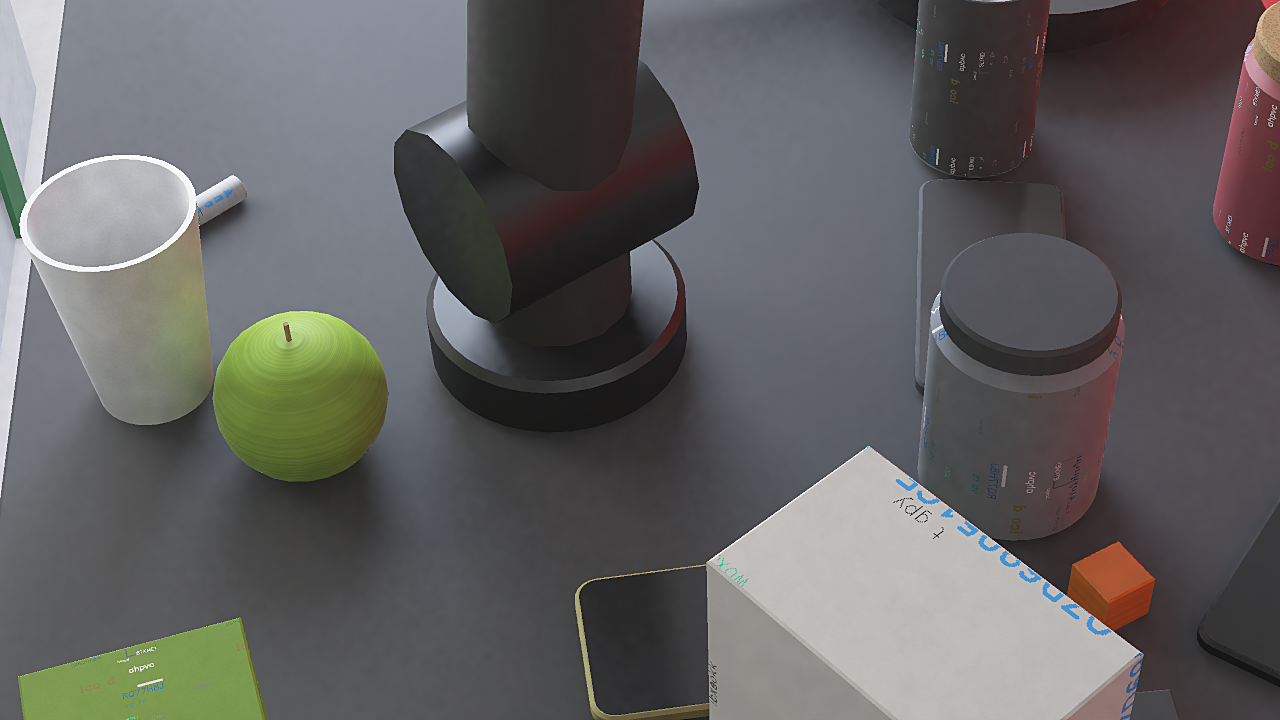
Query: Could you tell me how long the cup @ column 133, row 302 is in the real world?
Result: 128 millimeters
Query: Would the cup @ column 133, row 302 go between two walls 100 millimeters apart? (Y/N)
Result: Y
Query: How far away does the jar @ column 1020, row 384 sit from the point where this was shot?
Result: 898 millimeters
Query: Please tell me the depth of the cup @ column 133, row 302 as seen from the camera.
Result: 972 millimeters
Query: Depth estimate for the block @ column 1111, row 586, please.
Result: 921 millimeters
